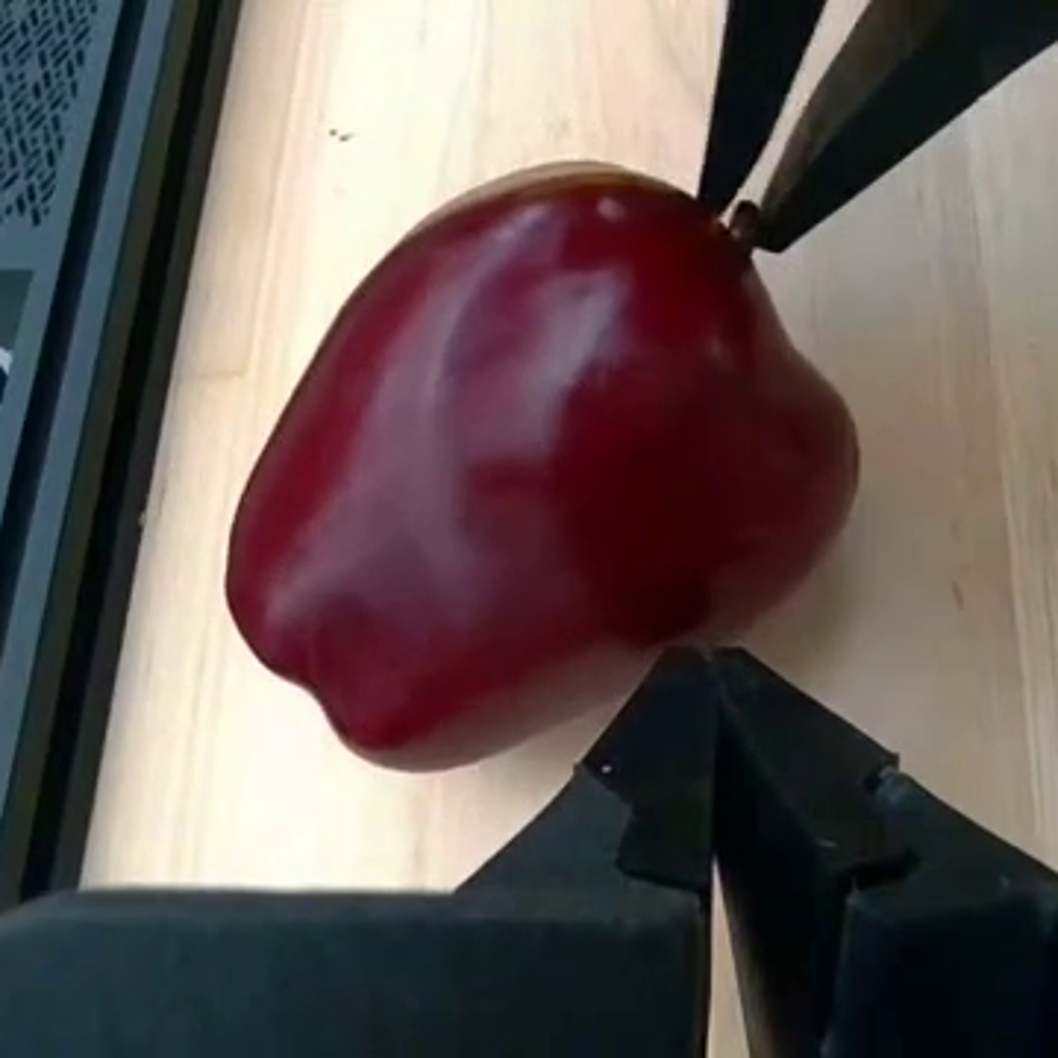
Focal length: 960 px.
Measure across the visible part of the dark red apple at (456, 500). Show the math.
True size ≈ 7.9 cm
Opposite edges: (241, 632), (770, 308)
Size in pixels = √((770 - 241)² + (632 - 308)²) = 620 px
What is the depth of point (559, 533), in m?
0.109
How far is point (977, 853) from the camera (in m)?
0.062
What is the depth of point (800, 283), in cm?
17.1
